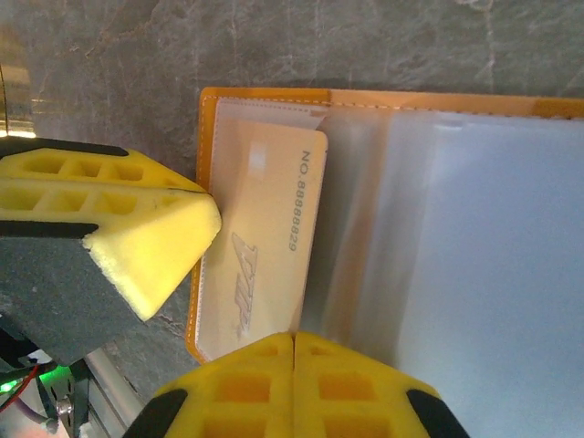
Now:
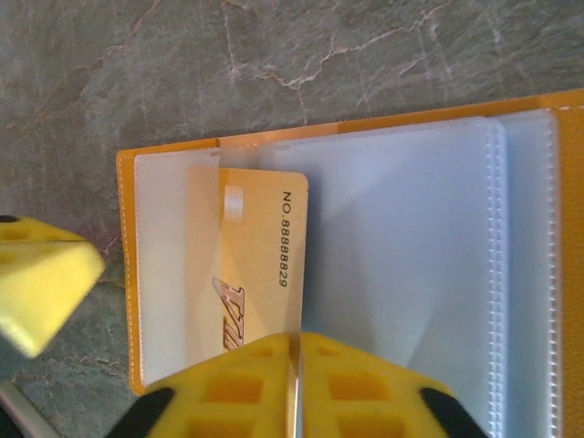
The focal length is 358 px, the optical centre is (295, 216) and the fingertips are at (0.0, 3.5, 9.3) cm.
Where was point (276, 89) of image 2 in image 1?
[445, 10]
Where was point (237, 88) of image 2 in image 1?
[377, 7]
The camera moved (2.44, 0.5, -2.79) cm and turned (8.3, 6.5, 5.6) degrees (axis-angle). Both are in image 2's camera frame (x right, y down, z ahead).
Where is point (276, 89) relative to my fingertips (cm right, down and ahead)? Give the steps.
Match in image 1: (445, 10)
Lens distortion: small
With the camera's turn undone = (445, 10) rotated by (-8.3, -6.5, -5.6) degrees = (375, 70)
Disparity in x = 375 - 276 = 99 px
Pixels from centre = 375 - 295 = 80 px
Depth = (focal length * move right - pixels from centre * move ahead) / disparity = (358 * 2.44 - 80 * (-2.79)) / 99 = (873.52 - (-223.2)) / 99 = 1096.72 / 99 = 11.1 cm
Right of the camera = (x - centre x) * depth / focal length = (276 - 295) * 11.1 / 358 = -0.6 cm
Down from the camera = (y - centre y) * depth / focal length = (89 - 216) * 11.1 / 358 = -3.9 cm
From the fingertips = (right, down, depth) - fingertips = (-0.6, -3.9, 11.1) - (0.0, 3.5, 9.3) = (-0.6, -7.4, 1.8) cm
Between the fingers? no
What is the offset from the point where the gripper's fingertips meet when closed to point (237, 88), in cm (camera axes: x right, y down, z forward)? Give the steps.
Match in image 1: (377, 7)
Lens distortion: small
With the camera's turn undone = (377, 7) rotated by (-8.3, -6.5, -5.6) degrees = (315, 70)
Disparity in x = 315 - 237 = 78 px
Pixels from centre = 315 - 295 = 20 px
Depth = (focal length * move right - pixels from centre * move ahead) / disparity = (358 * 2.44 - 20 * (-2.79)) / 78 = (873.52 - (-55.8)) / 78 = 929.32 / 78 = 11.9 cm
Right of the camera = (x - centre x) * depth / focal length = (237 - 295) * 11.9 / 358 = -1.9 cm
Down from the camera = (y - centre y) * depth / focal length = (88 - 216) * 11.9 / 358 = -4.3 cm
From the fingertips = (right, down, depth) - fingertips = (-1.9, -4.3, 11.9) - (0.0, 3.5, 9.3) = (-1.9, -7.8, 2.6) cm
Between the fingers? no
